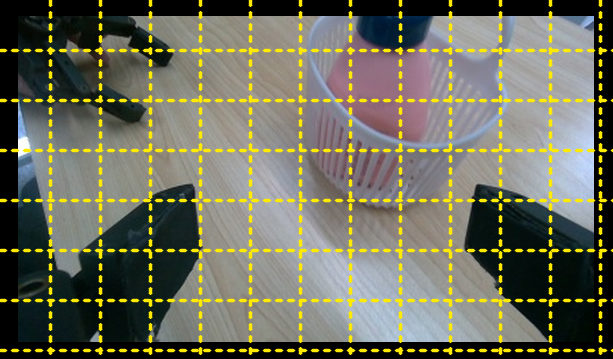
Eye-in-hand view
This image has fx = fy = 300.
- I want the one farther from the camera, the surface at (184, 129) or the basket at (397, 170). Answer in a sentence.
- The surface at (184, 129) is the farther one.
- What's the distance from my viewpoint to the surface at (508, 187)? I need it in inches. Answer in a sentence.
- The depth is 9.5 in.
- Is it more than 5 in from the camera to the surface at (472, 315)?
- Yes
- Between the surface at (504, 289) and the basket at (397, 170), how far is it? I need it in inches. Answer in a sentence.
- It's about 3.9 in.
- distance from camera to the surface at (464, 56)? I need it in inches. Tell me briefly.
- Approximately 7.1 in.
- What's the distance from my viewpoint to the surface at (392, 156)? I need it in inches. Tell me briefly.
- 6.2 in.
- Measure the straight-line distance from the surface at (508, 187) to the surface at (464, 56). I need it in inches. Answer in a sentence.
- I'd say 4.8 in.
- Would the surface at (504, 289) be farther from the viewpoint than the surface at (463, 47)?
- No
